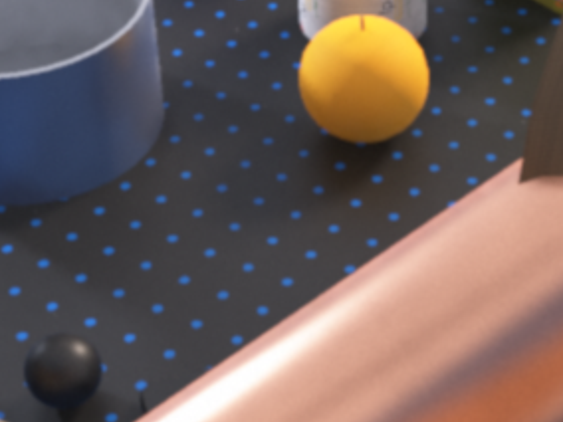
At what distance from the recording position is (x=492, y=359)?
0.341m

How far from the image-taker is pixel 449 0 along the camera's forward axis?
110.7 centimetres

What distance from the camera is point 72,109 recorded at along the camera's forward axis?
0.925m

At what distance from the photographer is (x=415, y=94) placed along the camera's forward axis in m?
0.953

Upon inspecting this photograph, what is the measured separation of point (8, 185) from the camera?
3.116 ft
